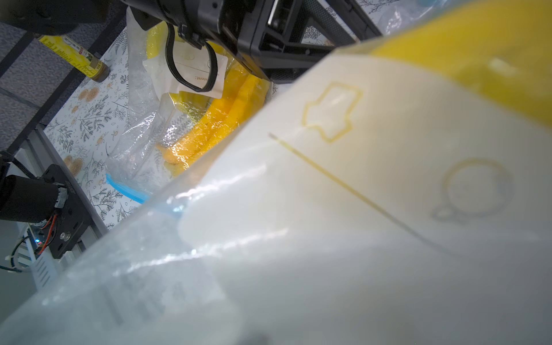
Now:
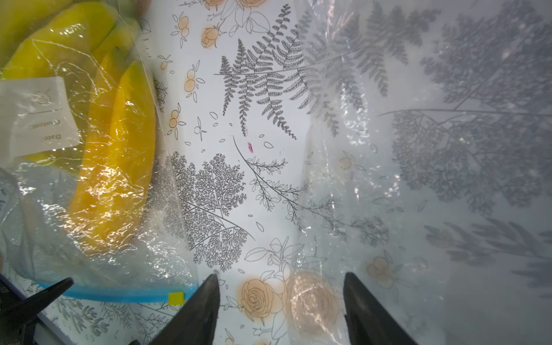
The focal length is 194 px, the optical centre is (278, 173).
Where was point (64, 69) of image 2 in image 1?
[227, 51]
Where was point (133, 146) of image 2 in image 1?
[247, 113]
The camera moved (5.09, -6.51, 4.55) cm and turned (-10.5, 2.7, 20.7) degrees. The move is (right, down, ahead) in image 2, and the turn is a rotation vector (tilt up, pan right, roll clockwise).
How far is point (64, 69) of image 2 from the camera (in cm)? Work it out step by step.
Same point in image 1: (227, 51)
Lens distortion: small, but non-square pixels can throw off triangulation
Depth by eye ~ 15.6 cm
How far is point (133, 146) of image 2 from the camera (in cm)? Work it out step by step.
Same point in image 1: (247, 113)
Lens distortion: small
Corrected for the turn = (247, 113) rotated by (10.5, -2.7, -20.7) degrees = (208, 89)
Parallax in x = 208 - 133 = 75 px
Pixels from centre = 208 - 278 = -70 px
Depth = (focal length * move right - pixels from centre * move ahead) / parallax = (194 * 5.09 - (-70) * 4.55) / 75 = (987.46 - (-318.5)) / 75 = 1305.96 / 75 = 17.4 cm
